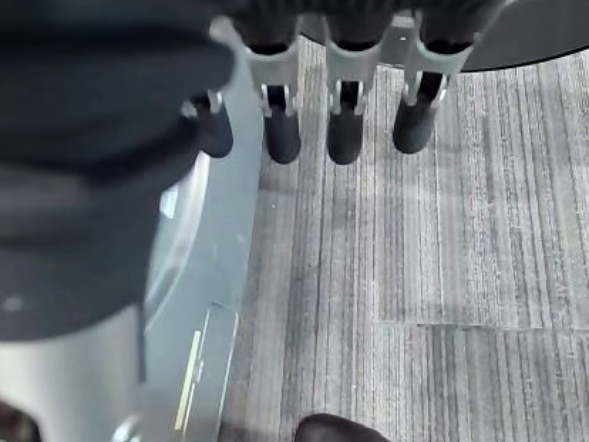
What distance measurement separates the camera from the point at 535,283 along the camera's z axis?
0.58 meters

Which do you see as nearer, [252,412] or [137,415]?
[137,415]

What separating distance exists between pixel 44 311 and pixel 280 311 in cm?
51.9

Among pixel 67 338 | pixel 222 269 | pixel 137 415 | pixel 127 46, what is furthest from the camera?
pixel 222 269

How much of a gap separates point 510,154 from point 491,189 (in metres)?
0.07

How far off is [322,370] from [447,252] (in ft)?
0.78

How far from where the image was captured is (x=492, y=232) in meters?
0.61

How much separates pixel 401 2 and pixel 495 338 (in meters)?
0.57

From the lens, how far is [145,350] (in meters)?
0.38

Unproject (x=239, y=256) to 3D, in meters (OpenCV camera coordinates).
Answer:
(-0.074, 0.050, 0.621)

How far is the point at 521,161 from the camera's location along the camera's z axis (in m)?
0.64

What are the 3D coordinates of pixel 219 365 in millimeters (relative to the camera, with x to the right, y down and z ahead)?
(-94, 186, 570)

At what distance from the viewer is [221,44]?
85 mm

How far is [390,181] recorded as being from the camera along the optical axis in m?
0.66

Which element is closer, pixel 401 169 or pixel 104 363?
pixel 104 363

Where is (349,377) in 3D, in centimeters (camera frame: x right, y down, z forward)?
(7.2, 20.7, 57.1)

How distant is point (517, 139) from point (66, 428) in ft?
2.26

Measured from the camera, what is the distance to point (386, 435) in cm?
54.3

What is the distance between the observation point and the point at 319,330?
59.7 centimetres

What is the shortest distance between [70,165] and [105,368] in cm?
5.8

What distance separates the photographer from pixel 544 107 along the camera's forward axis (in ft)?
2.19

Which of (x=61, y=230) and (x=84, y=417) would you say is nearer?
(x=61, y=230)

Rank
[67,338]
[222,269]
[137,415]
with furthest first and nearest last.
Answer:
[222,269]
[137,415]
[67,338]
